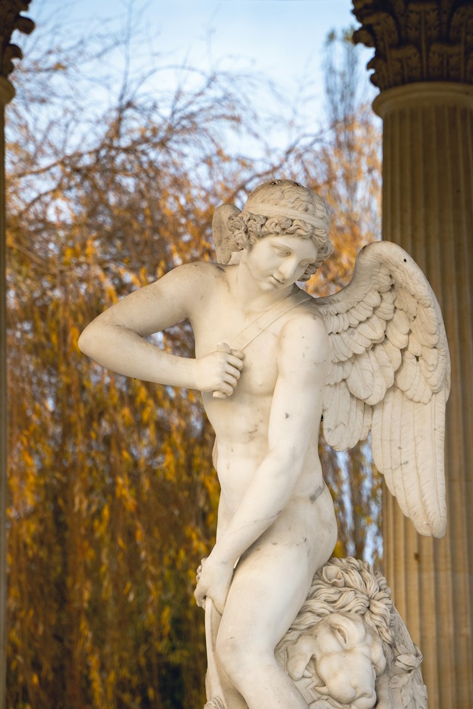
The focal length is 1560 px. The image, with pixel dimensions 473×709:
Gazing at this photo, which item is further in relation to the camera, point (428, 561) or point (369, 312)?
point (428, 561)

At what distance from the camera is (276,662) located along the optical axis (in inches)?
332

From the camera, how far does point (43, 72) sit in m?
20.2

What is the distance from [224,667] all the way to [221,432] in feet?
4.63

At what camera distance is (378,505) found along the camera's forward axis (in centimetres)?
1984

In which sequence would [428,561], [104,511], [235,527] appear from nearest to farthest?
[235,527], [428,561], [104,511]

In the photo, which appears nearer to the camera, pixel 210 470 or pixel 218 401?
pixel 218 401

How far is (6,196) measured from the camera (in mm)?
17744

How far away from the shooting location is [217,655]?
28.0 ft

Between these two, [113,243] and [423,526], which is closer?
[423,526]

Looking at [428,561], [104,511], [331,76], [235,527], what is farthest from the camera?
[331,76]

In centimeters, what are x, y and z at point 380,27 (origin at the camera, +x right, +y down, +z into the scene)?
(147, -332, 1580)

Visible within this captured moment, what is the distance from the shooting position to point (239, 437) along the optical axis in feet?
29.8

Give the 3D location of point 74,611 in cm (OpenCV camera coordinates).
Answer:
(-189, 300, 1826)

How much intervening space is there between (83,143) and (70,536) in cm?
529

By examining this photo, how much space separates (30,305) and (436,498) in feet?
30.8

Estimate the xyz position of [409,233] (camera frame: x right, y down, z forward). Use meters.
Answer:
(1.66, -1.17, 15.01)

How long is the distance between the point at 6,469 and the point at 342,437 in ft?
19.9

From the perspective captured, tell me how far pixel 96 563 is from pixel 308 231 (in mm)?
10709

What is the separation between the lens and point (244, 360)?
905 centimetres

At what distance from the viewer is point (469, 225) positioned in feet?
49.3

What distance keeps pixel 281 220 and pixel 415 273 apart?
957 millimetres

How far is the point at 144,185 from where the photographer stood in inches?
737
